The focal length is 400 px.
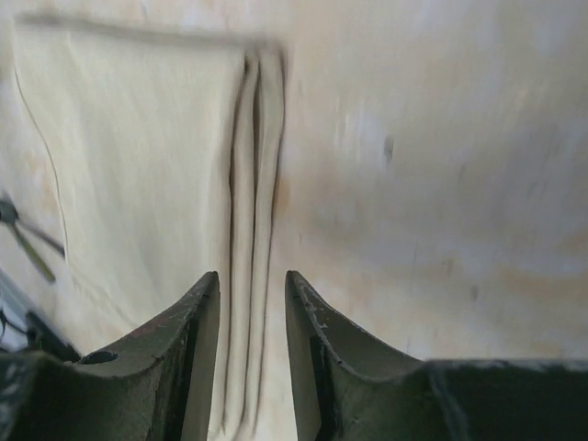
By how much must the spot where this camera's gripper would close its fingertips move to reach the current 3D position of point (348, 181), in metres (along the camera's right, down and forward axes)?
(0.037, -0.037, 0.008)

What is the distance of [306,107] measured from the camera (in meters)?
0.159

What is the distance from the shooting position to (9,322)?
27.07 inches

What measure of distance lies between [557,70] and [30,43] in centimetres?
33.7

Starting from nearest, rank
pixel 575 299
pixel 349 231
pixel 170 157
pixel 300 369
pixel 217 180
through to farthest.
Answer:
pixel 300 369
pixel 575 299
pixel 349 231
pixel 217 180
pixel 170 157

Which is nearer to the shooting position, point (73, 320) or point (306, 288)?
point (306, 288)

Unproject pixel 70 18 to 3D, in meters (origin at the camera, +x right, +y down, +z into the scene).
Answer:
(-0.155, -0.140, 0.261)

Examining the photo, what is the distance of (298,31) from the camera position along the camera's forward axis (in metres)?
0.152

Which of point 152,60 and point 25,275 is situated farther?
point 25,275

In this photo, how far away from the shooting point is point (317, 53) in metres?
0.149

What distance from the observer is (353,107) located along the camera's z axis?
0.146 metres

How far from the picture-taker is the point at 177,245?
249mm

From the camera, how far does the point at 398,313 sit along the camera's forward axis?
0.520 ft

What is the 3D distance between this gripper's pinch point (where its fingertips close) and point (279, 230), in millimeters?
44

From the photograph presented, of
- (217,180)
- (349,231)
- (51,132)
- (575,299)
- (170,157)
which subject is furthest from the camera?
(51,132)

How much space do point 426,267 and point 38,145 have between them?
1.264 feet

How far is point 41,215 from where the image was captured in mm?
424

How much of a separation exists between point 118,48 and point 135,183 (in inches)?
3.35

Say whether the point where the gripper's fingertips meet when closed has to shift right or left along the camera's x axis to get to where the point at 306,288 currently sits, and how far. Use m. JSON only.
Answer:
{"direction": "right", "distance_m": 0.019}

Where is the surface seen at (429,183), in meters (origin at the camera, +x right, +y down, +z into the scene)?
(0.045, -0.012, 0.136)

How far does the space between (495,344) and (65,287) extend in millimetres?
452

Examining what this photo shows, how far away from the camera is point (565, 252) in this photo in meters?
0.117

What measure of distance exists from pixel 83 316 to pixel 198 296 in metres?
0.389

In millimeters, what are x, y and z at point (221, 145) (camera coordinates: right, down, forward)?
(-36, -37, 192)

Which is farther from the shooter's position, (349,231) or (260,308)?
(260,308)

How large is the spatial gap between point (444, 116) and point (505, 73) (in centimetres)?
2.0

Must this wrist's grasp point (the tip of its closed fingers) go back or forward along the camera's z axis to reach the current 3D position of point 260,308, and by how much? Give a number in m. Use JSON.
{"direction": "forward", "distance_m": 0.065}
